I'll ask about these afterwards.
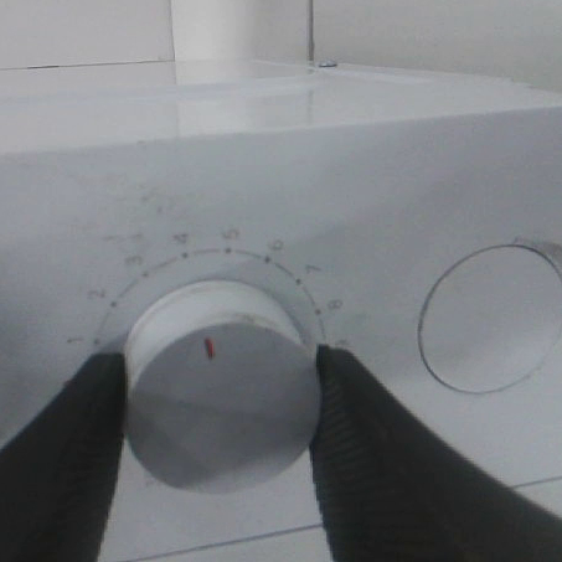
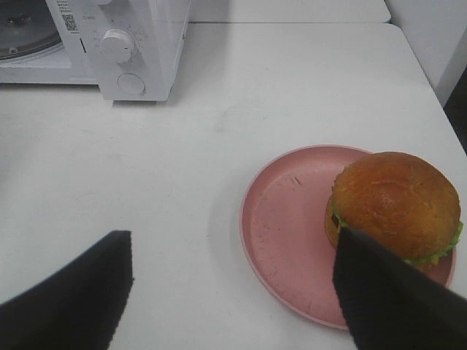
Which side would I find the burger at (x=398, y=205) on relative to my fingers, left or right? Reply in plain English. To bring the tool in line with the burger at (x=398, y=205), nudge it right.
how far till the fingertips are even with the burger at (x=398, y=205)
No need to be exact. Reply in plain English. The remaining forward travel before the fingers are even with the burger at (x=398, y=205) is 6 inches.
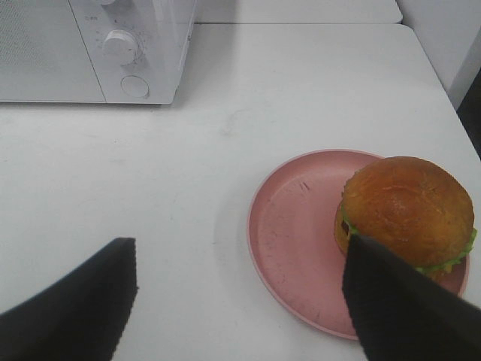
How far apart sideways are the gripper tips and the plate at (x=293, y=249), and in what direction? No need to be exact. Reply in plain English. The TCP must translate sideways to align with the plate at (x=293, y=249), by 2 inches right.
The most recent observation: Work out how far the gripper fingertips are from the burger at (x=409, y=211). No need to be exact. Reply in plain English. From the fingertips, the distance to the burger at (x=409, y=211) comes to 8 inches.
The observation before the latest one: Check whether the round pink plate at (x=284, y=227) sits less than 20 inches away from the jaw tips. yes
